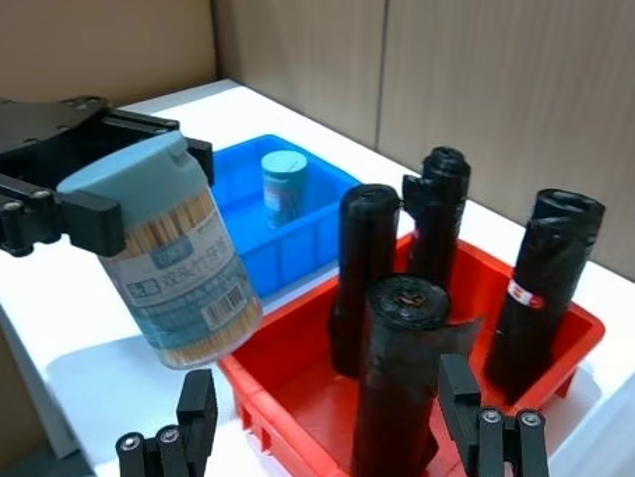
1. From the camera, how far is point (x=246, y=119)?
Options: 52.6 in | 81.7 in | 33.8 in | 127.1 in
33.8 in
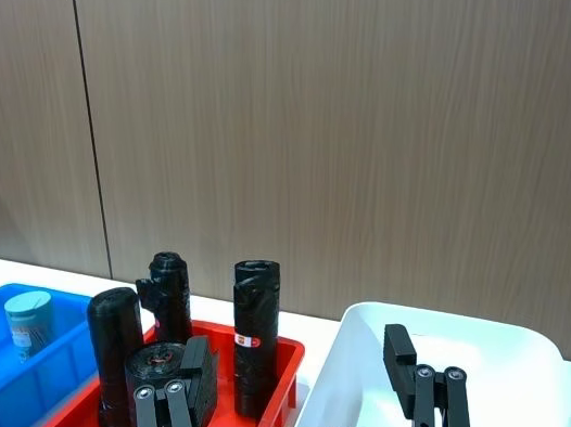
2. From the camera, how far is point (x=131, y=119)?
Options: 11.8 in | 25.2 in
25.2 in
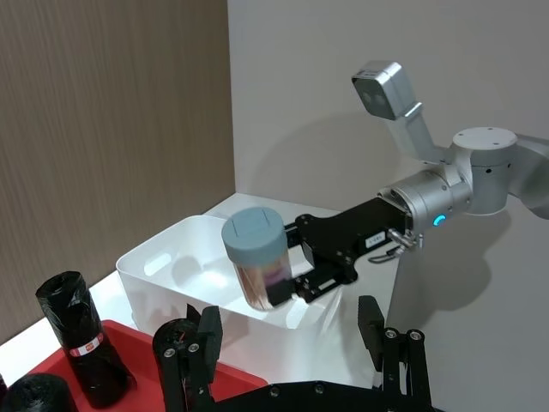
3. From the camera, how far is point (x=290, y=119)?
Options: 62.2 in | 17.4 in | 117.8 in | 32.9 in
32.9 in
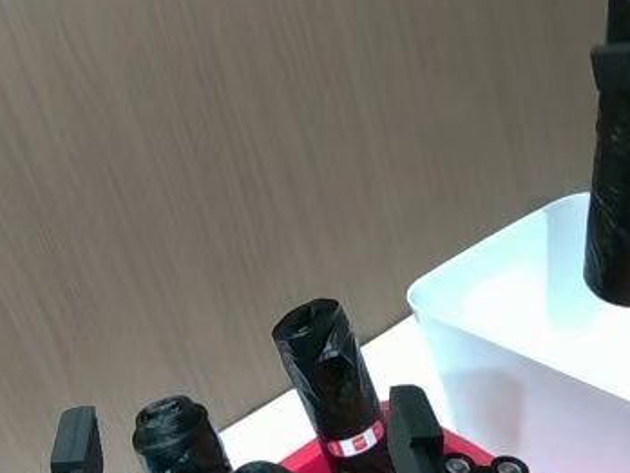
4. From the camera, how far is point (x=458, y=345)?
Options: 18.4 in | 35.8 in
18.4 in
